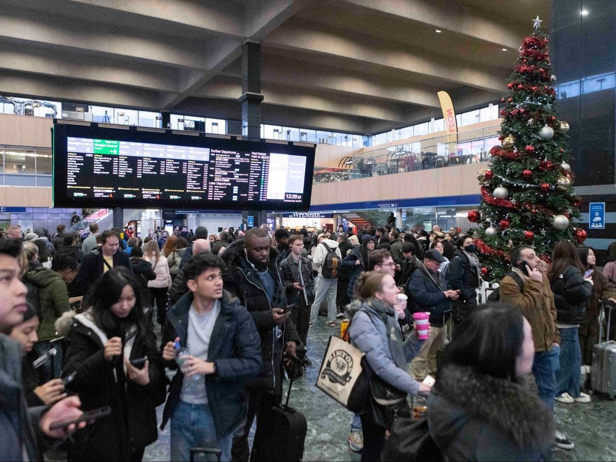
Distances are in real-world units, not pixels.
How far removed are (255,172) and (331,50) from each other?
6.65m

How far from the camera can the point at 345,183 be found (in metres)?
22.3

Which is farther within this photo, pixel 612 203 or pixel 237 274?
pixel 612 203

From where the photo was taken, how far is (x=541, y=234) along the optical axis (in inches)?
253

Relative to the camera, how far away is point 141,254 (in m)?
7.20

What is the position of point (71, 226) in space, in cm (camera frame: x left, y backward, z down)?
(1144, -2072, -20)

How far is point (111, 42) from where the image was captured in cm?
1376

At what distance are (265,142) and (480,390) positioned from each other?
9205 mm

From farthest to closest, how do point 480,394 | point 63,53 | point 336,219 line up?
point 336,219
point 63,53
point 480,394

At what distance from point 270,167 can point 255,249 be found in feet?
23.3

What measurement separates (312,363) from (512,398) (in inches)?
185

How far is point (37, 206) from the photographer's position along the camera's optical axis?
20957mm

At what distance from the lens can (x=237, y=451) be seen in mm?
2965

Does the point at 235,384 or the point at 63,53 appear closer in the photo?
the point at 235,384

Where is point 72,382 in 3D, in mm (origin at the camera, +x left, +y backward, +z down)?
(1163, -2116, 748)

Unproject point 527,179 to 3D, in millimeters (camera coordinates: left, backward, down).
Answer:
(-3227, -6485, -759)

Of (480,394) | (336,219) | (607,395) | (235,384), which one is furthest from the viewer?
(336,219)

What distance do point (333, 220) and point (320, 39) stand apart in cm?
1259

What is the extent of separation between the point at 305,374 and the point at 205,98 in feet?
64.0

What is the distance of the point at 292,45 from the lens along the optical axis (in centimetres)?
1359

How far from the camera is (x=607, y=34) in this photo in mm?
7266

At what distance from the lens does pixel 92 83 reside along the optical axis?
19773mm
